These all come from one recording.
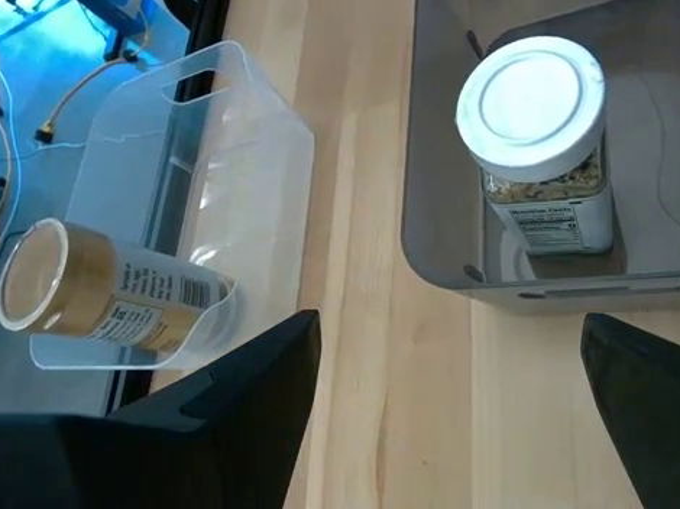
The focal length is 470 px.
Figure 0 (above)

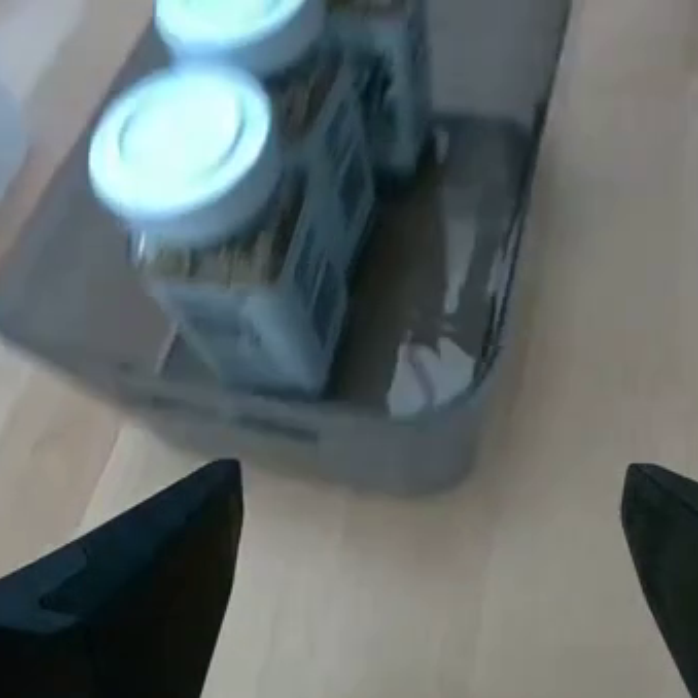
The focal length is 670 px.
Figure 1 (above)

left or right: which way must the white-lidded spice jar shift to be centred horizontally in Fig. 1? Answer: Right.
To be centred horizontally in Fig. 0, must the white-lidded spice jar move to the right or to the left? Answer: Left.
